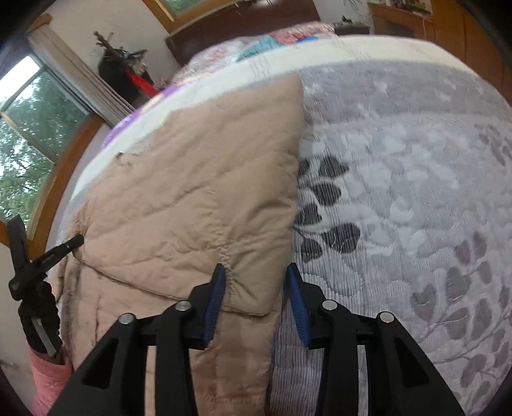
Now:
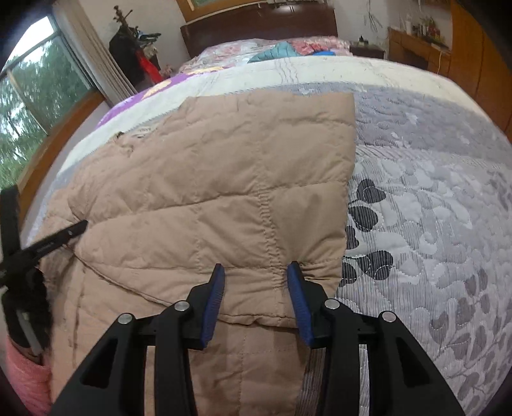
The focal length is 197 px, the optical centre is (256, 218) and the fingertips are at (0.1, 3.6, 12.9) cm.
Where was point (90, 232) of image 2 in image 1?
[95, 243]
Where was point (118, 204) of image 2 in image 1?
[120, 217]
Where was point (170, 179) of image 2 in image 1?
[155, 189]
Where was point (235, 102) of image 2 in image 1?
[208, 108]
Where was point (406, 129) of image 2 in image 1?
[375, 98]
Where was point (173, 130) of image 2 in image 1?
[161, 144]
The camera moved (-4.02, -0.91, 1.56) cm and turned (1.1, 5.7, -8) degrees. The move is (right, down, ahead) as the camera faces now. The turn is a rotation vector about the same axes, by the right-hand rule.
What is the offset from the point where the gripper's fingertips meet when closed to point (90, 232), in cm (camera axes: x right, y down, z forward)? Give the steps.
Match in image 1: (95, 243)
Lens distortion: too large to triangulate
Depth by eye ≈ 17.5 cm
Right of the camera ≈ -20.2 cm
Down from the camera ≈ 1.8 cm
From the fingertips = (right, down, depth) - fingertips = (-20.2, 1.8, 17.5) - (0.1, 3.6, 12.9) = (-20.3, -1.8, 4.6) cm
Between the fingers? no
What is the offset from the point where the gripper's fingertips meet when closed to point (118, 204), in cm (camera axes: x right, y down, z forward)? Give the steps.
Match in image 1: (120, 217)
Lens distortion: too large to triangulate
Depth by eye ≈ 17.4 cm
Right of the camera ≈ -14.9 cm
Down from the camera ≈ -1.5 cm
From the fingertips = (right, down, depth) - fingertips = (-14.9, -1.5, 17.4) - (0.1, 3.6, 12.9) = (-15.0, -5.1, 4.5) cm
Between the fingers? no
